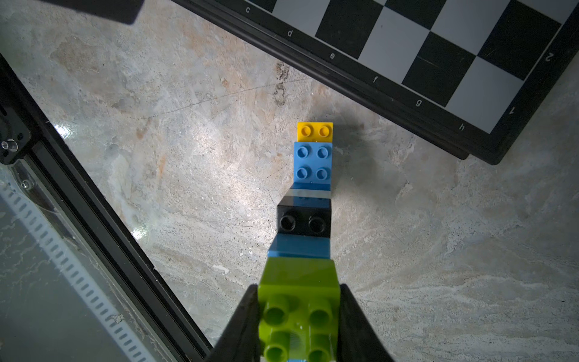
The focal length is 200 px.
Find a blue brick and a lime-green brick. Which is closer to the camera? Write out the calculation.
Blue brick: pixel (290, 245), depth ≈ 11.3 cm
Lime-green brick: pixel (298, 290), depth ≈ 8.1 cm
Depths: 8.1 < 11.3
Closer to the camera: lime-green brick
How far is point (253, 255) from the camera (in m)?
0.262
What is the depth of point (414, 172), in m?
0.216
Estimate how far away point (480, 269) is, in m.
0.232
